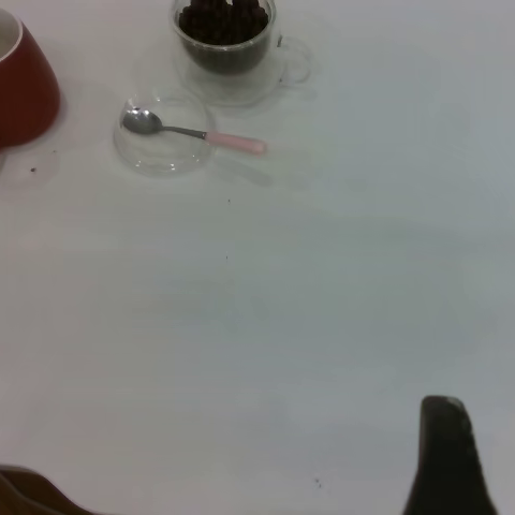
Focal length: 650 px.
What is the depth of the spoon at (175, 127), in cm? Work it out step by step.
Real size ~ 12.6 cm
Opposite edges: (122, 118), (265, 143)
Apparent size = sqrt((265 - 122)**2 + (143 - 118)**2) = 145 px
Distance = focal length * real size / apparent size = 650 * 12.6 / 145 = 56.5 cm
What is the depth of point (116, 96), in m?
0.594
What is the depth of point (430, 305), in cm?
51.1
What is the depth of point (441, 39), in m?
0.649
